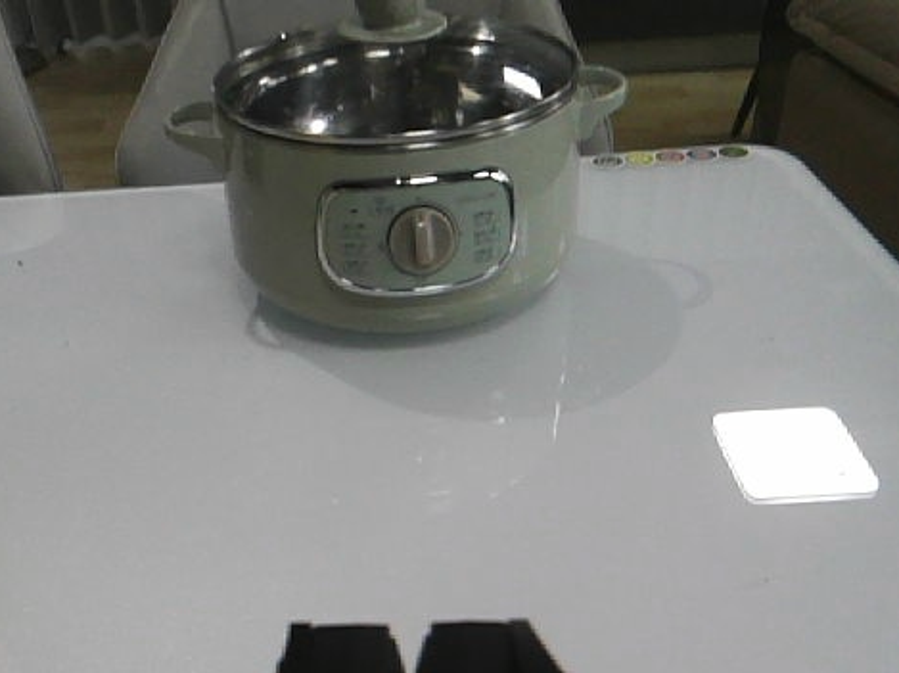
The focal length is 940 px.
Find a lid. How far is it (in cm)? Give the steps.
Location: (480, 77)
Endpoints: (215, 100), (576, 72)
Size in the image = √((576 - 215)² + (100 - 72)²) = 362 px
Real size ≈ 23.3 cm
Distance from the camera = focal length · real size / size in the image = 940 · 23.3 / 362 = 60.5 cm
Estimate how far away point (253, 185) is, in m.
0.590
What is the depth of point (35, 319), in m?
0.689
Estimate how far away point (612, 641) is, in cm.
42.8
